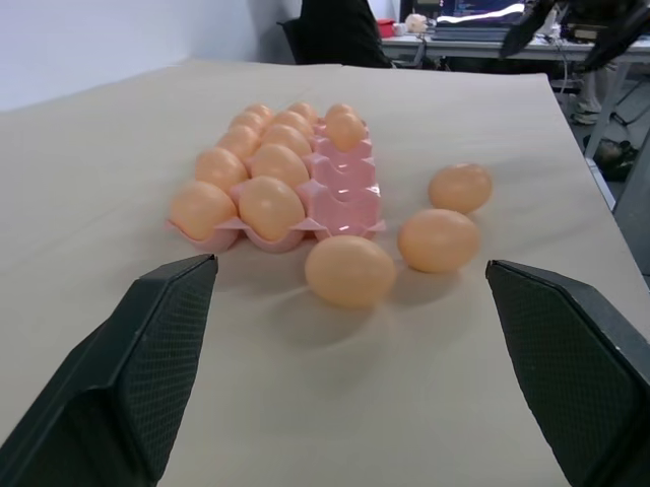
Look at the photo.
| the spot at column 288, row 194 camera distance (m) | 0.25 |
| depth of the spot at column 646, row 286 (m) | 0.23 |
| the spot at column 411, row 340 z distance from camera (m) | 0.20 |
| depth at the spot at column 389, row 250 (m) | 0.27 |
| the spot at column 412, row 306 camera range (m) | 0.23 |
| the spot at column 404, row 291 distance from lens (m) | 0.24 |
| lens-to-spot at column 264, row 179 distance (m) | 0.25 |
